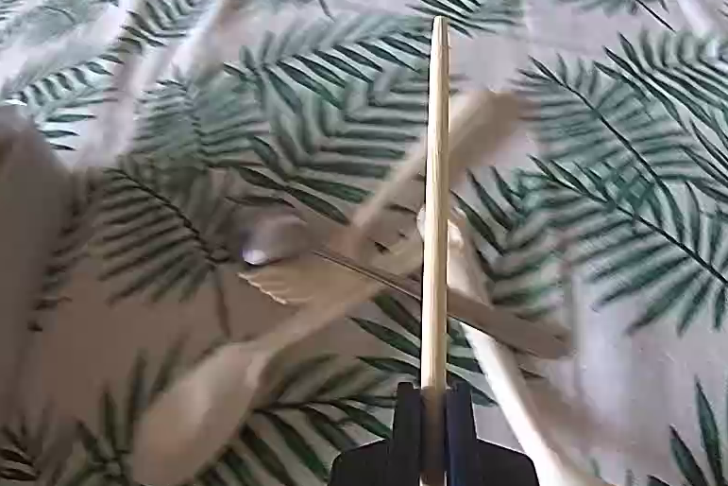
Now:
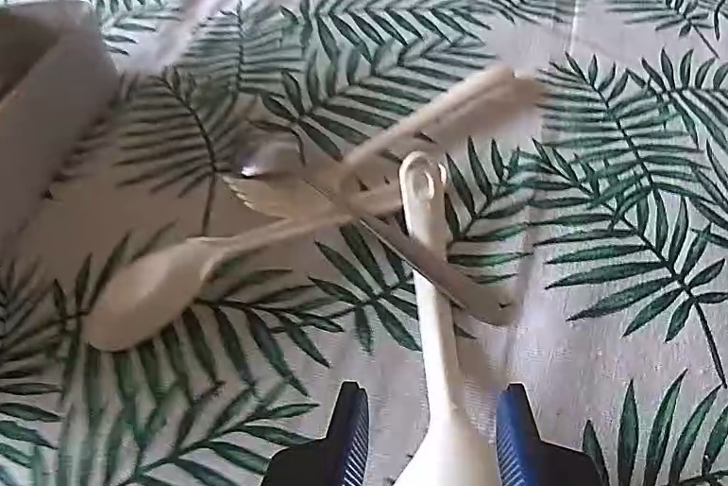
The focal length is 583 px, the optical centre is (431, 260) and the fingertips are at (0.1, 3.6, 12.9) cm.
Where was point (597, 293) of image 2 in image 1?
[641, 301]
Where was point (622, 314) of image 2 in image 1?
[670, 316]
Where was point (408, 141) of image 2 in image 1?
[411, 187]
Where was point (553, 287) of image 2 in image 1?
[600, 306]
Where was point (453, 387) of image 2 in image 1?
[542, 431]
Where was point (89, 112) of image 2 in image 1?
[52, 223]
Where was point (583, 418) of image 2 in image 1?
[665, 426]
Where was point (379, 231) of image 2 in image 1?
[415, 291]
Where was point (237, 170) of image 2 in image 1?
[239, 257]
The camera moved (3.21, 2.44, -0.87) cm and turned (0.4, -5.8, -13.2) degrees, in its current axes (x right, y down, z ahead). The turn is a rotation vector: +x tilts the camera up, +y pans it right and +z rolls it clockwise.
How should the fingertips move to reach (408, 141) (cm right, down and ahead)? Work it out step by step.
Match in image 1: (411, 187)
Lens distortion: small
Without the rotation = (411, 187) rotated by (-0.4, 5.8, 13.2) degrees = (486, 195)
Shift in x = 486 - 408 = 78 px
Pixels from centre = 486 - 431 = 55 px
Depth = (focal length * move right - pixels from centre * move ahead) / shift = (583 * 3.21 - 55 * (-0.87)) / 78 = (1871.43 - (-47.85)) / 78 = 1919.28 / 78 = 24.6 cm
Right of the camera = (x - centre x) * depth / focal length = (408 - 431) * 24.6 / 583 = -1.0 cm
Down from the camera = (y - centre y) * depth / focal length = (141 - 260) * 24.6 / 583 = -5.0 cm
From the fingertips = (right, down, depth) - fingertips = (-1.0, -5.0, 24.6) - (0.1, 3.6, 12.9) = (-1.1, -8.6, 11.7) cm
Between the fingers? no
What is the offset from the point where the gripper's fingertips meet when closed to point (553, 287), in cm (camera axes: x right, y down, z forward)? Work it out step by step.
Match in image 1: (600, 306)
Lens distortion: small
Without the rotation = (600, 306) rotated by (-0.4, 5.8, 13.2) degrees = (650, 357)
Shift in x = 650 - 553 = 97 px
Pixels from centre = 650 - 431 = 219 px
Depth = (focal length * move right - pixels from centre * move ahead) / shift = (583 * 3.21 - 219 * (-0.87)) / 97 = (1871.43 - (-190.53)) / 97 = 2061.96 / 97 = 21.3 cm
Right of the camera = (x - centre x) * depth / focal length = (553 - 431) * 21.3 / 583 = 4.5 cm
Down from the camera = (y - centre y) * depth / focal length = (287 - 260) * 21.3 / 583 = 1.0 cm
From the fingertips = (right, down, depth) - fingertips = (4.5, 1.0, 21.3) - (0.1, 3.6, 12.9) = (4.4, -2.6, 8.4) cm
Between the fingers? no
